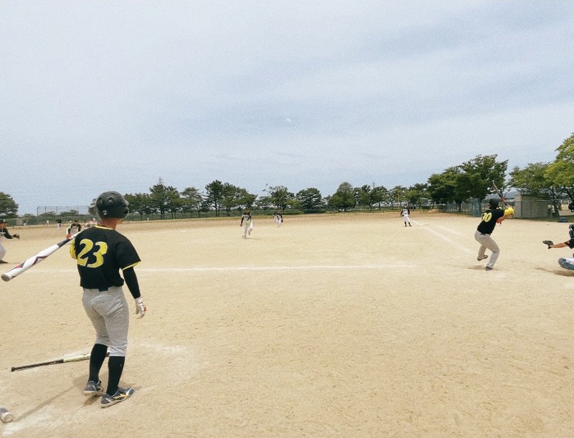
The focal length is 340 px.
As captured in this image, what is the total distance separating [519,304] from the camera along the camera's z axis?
19.7 feet

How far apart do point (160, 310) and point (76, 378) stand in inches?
95.4

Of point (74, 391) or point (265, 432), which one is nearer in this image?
point (265, 432)

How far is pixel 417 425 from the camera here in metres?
2.85

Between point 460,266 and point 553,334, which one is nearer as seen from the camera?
point 553,334

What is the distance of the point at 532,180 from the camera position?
4244 cm

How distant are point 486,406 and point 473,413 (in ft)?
0.62

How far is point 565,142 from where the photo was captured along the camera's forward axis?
33.0 metres

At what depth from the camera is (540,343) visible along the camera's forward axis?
14.3 feet

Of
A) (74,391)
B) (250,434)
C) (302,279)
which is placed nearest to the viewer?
(250,434)

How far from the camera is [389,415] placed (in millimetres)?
2992

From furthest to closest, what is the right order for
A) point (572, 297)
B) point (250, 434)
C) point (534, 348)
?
point (572, 297), point (534, 348), point (250, 434)

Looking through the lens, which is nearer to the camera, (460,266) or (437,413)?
(437,413)

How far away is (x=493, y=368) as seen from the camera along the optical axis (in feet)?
12.4

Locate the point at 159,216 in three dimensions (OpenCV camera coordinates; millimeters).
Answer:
(-25852, -437, 69562)

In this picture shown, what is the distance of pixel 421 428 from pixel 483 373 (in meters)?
1.30

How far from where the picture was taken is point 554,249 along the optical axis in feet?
41.6

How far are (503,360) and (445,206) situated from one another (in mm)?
72180

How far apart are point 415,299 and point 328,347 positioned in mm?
2785

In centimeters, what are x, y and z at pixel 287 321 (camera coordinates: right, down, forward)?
(1, 165, 550)

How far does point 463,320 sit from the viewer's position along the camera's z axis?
17.4 feet

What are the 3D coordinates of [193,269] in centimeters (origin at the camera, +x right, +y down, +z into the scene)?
(-288, 155, 1055)

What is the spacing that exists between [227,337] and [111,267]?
2.28 m
